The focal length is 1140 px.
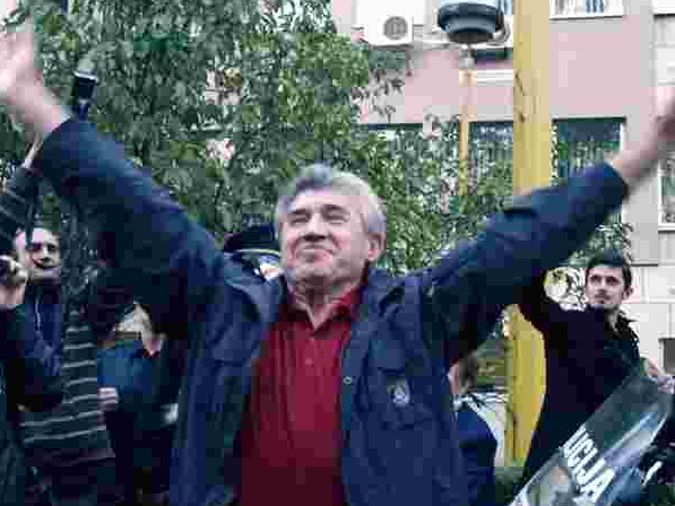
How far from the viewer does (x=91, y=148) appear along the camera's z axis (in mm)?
2653

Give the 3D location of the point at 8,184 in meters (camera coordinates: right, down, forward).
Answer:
(-0.88, -0.18, 3.02)

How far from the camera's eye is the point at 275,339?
2.74m

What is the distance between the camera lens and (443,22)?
8.32 m

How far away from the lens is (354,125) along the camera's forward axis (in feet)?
25.7

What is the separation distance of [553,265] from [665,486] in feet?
4.16

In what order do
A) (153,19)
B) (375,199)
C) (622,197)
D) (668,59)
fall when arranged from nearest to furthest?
(622,197) → (375,199) → (153,19) → (668,59)

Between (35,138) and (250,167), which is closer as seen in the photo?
(35,138)

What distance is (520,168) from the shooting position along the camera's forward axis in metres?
5.71

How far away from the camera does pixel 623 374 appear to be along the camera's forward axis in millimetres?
4453

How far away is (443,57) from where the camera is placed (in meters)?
17.0

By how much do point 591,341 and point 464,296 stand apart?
6.40 ft

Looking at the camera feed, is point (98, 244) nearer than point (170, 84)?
Yes

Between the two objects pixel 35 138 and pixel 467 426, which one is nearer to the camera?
pixel 35 138

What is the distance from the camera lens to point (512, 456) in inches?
246

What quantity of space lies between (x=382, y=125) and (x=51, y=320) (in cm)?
1159

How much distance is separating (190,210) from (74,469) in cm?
263

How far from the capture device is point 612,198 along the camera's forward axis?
2588mm

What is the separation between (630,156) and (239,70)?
5024mm

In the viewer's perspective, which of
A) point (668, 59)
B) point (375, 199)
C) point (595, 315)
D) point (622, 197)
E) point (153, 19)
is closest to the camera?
point (622, 197)

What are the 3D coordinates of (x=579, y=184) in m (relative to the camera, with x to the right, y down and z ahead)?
(0.55, -0.15, 2.60)

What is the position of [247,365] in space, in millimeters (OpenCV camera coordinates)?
(-207, 258, 2599)

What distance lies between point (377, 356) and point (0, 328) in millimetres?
1508
